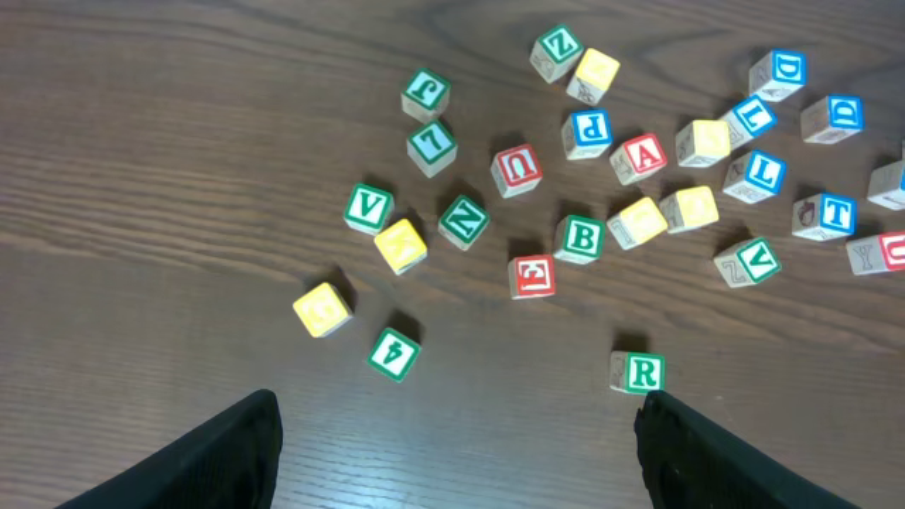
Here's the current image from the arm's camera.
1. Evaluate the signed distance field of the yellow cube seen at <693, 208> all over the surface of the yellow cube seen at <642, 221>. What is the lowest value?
About 14 mm
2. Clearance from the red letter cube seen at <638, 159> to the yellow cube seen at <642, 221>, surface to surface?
About 18 mm
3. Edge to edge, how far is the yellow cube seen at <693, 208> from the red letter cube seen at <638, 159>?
About 22 mm
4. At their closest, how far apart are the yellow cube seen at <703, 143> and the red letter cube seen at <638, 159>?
About 26 mm
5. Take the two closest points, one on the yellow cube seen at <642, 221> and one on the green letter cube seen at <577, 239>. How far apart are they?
About 15 mm
